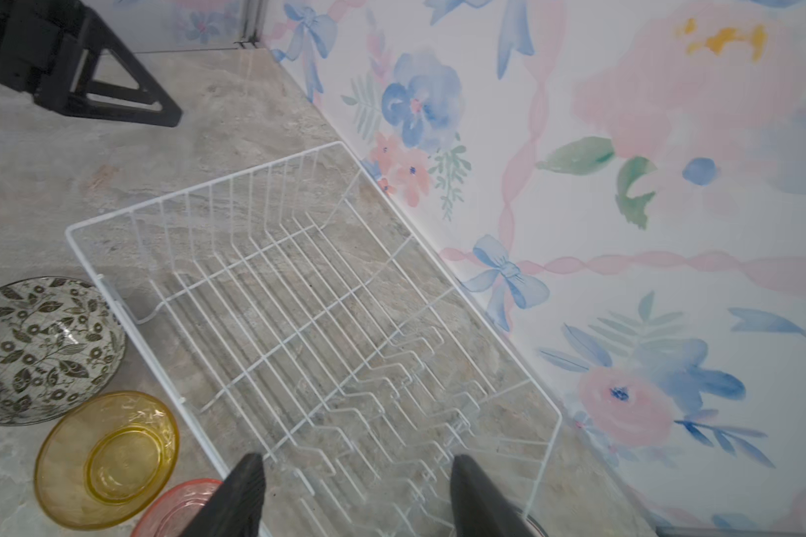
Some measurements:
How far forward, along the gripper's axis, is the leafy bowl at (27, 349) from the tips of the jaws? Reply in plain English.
Something like 18.8 cm.

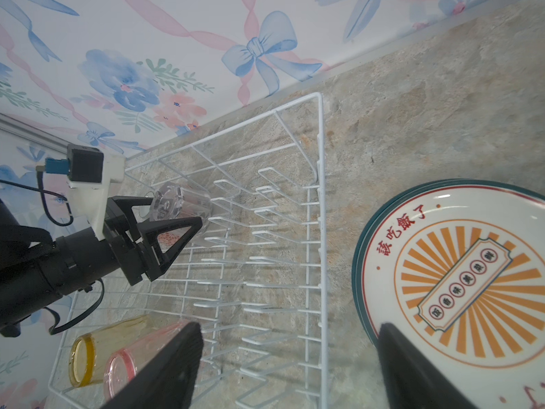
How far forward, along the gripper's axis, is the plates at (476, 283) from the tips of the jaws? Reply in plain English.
Something like 8.3 cm.

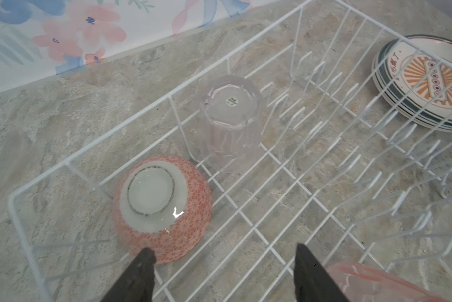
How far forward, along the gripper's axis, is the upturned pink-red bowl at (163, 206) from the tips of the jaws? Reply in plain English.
Something like 10.2 cm.

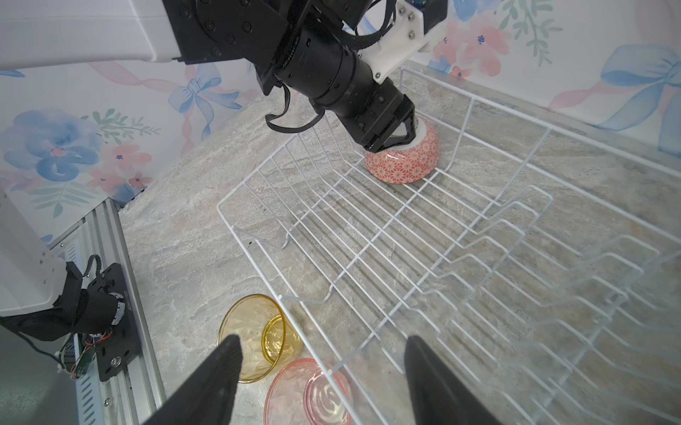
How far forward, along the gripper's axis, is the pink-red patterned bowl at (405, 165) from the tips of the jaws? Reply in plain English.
Something like 27.2 cm.

